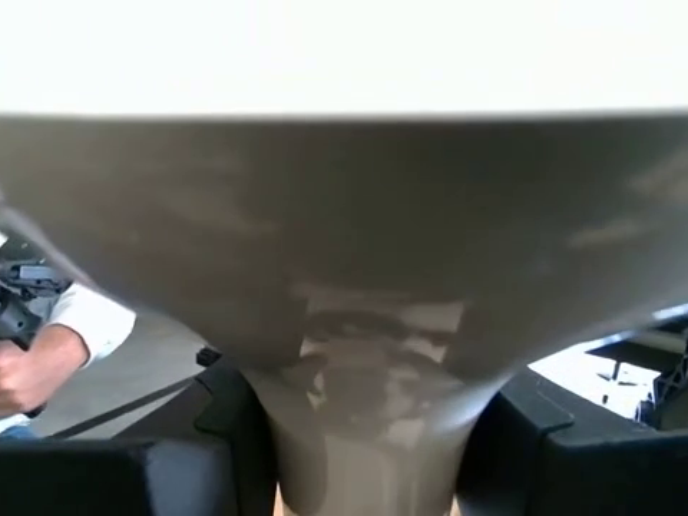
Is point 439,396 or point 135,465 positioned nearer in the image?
point 135,465

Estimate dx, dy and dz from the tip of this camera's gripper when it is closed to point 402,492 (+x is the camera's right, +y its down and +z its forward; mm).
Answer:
(6, 18, -36)

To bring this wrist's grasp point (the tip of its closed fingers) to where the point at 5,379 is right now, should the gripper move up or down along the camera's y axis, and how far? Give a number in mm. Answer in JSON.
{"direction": "down", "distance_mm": 101}

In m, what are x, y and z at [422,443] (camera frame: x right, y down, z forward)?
(0.012, 0.028, 0.071)

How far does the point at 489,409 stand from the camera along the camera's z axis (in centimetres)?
7.2

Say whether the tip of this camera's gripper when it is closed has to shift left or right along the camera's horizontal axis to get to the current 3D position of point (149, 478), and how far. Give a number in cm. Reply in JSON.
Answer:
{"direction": "left", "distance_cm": 1.8}

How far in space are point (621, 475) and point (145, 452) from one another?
0.04 m

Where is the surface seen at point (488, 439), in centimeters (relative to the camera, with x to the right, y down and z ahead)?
(2.2, 2.8, 7.4)

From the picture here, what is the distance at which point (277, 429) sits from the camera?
0.07 metres

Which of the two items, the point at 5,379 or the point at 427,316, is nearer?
the point at 427,316

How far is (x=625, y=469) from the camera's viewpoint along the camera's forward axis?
4.6cm

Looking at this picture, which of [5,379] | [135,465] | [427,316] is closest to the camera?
[135,465]

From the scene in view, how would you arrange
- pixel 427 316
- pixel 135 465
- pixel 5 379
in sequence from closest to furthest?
pixel 135 465 < pixel 427 316 < pixel 5 379

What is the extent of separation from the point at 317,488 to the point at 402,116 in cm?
6.0

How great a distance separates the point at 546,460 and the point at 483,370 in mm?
13

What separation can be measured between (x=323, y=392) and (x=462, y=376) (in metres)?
0.02

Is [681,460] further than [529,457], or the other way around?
[529,457]

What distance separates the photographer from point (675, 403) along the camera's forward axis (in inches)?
16.53

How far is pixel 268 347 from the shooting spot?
0.212ft

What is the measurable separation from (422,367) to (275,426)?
0.03m

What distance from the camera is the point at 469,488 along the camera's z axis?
0.265ft

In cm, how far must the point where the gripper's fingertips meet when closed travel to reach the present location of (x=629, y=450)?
6.8

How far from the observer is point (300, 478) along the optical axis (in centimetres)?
7.5

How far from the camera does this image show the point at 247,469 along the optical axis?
65mm

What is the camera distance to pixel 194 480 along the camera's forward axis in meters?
0.04

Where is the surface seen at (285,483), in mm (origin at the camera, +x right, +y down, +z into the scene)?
(-10, 38, 78)
